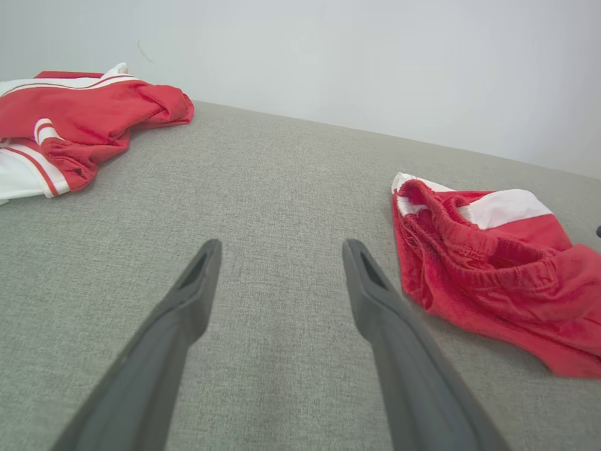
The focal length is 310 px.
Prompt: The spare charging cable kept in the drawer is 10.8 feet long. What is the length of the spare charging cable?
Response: 10.8 feet

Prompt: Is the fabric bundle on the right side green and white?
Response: No, the fabric bundle on the right is red and white.

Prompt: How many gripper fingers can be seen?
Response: Two gripper fingers can be seen.

Prompt: what depth is the spot at (522,51) at
Answer in m. Format: JSON
Response: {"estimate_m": 0.556}

Prompt: the depth at the spot at (573,341) (m)? Format: JSON
Response: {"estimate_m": 0.198}

Prompt: Looking at this photo, what's the depth of the spot located at (505,275) (m)? Format: JSON
Response: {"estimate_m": 0.185}

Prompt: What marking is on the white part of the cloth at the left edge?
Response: A red stripe

Prompt: What's the z-distance of the spot at (205,256) from the camera (m)? Format: JSON
Response: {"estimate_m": 0.093}

